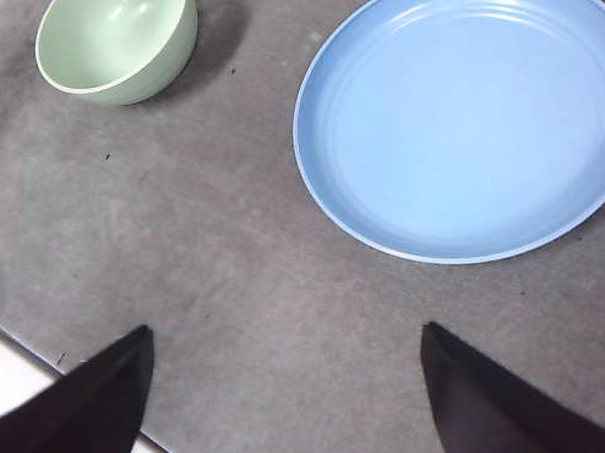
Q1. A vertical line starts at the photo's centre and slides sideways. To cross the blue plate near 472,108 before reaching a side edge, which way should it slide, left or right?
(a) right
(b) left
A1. a

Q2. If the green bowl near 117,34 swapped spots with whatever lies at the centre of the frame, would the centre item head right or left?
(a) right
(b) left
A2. b

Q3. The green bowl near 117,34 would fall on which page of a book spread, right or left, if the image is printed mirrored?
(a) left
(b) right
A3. b

